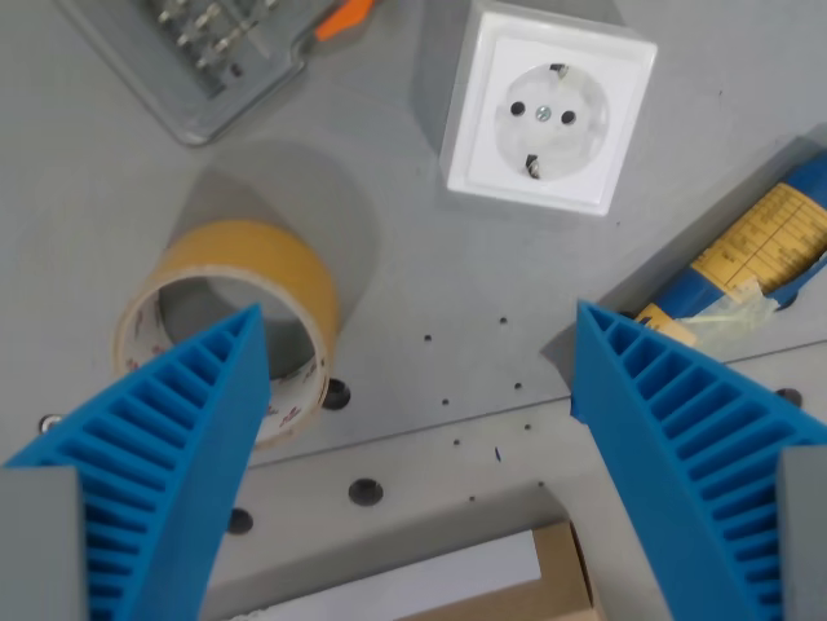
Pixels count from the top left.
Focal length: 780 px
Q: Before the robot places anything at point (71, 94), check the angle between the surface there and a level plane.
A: About 0°.
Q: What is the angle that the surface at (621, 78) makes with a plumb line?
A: About 87°.
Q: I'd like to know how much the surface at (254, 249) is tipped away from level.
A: About 89°.
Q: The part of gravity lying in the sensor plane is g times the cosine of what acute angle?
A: About 64°.
